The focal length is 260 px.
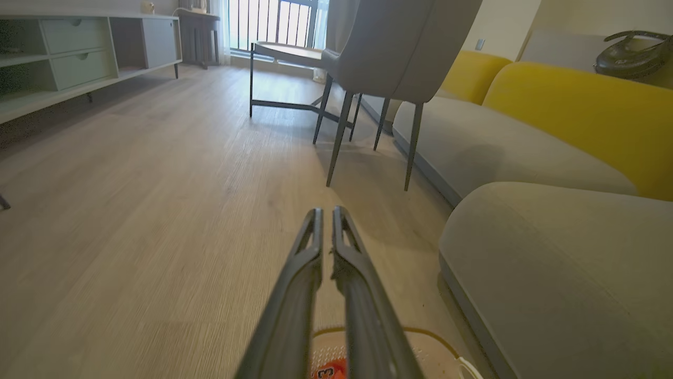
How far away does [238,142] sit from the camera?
142.6 cm

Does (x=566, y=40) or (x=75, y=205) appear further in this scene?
(x=566, y=40)

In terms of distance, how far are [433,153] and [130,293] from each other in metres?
1.27

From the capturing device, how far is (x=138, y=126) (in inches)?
55.02

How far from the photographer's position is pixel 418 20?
827 millimetres

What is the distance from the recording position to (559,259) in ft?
1.41

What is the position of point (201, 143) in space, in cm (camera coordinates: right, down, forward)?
(-70.0, -19.7, 134.2)

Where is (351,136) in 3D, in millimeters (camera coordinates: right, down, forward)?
(111, -302, 1748)

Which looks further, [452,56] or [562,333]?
[452,56]

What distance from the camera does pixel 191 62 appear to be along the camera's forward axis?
3246 mm

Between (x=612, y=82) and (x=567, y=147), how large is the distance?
52.1 centimetres

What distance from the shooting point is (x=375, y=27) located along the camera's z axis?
0.85 m

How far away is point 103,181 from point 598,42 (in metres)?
2.76

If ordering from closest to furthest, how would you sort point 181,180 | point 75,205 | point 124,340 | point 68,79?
point 124,340 → point 75,205 → point 181,180 → point 68,79

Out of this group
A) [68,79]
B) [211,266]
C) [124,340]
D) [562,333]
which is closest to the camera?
[562,333]

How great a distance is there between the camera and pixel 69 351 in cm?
46.6

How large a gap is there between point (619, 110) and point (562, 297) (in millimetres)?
1231

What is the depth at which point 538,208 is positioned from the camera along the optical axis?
0.53 meters

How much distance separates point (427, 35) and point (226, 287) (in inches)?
38.92

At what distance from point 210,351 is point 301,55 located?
138.0 cm

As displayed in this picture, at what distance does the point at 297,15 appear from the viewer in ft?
12.03

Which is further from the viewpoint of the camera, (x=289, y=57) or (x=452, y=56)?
(x=289, y=57)

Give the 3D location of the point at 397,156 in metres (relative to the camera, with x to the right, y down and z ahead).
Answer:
(0.394, -0.157, 1.616)
